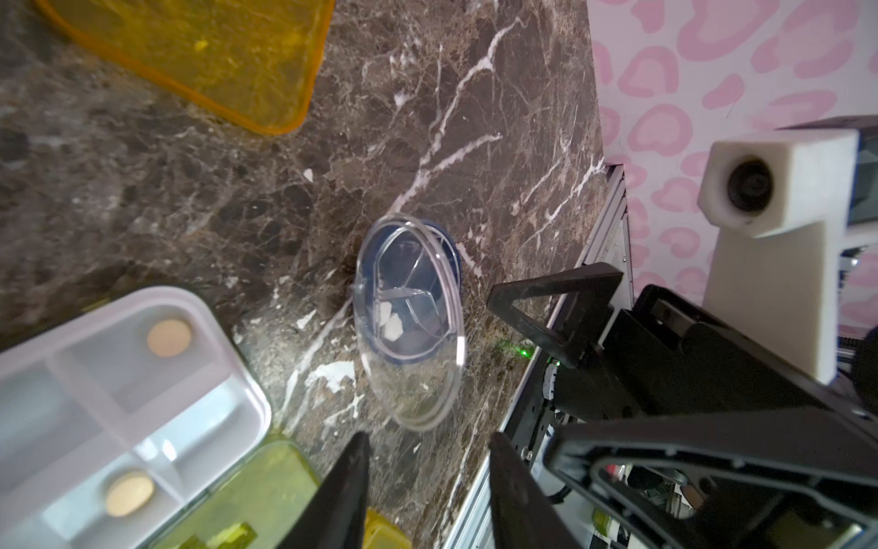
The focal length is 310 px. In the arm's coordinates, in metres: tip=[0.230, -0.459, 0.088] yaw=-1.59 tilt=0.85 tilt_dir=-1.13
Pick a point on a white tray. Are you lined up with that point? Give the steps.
White tray: pixel (105, 410)
Spot straight below the gripper: (315, 371)
Gap right in the image ~ -0.068 m
Gap up in the image ~ 0.017 m (measured parallel to the ground, though from here the point appears below the landing spot)
Image right, in the arm's axes = (cos(yaw), sin(yaw)) = (cos(-1.59), sin(-1.59)) = (-0.019, -1.000)
Image up, in the arm's axes = (-sin(yaw), cos(yaw)) = (1.000, -0.019)
Move = gap right * image right + gap up * image up = -0.068 * (-0.019, -1.000) + 0.017 * (1.000, -0.019) = (0.018, 0.068) m
New position = tip + move = (0.230, -0.459) + (0.018, 0.068) = (0.248, -0.391) m
Distance to move = sqrt(0.018**2 + 0.068**2) = 0.070 m
Lined up (within 0.02 m)? 0.070 >= 0.02, so no
